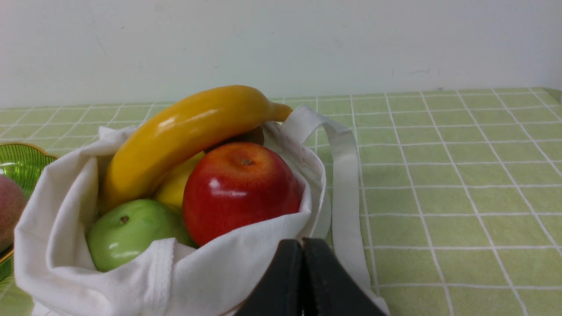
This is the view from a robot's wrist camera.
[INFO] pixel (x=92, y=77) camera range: 0.576 m
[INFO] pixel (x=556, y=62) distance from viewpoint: 0.530 m
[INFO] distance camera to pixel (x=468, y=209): 0.362 m
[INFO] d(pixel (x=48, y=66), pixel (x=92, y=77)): 0.059 m
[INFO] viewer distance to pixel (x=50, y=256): 0.218 m
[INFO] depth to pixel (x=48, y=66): 0.564 m
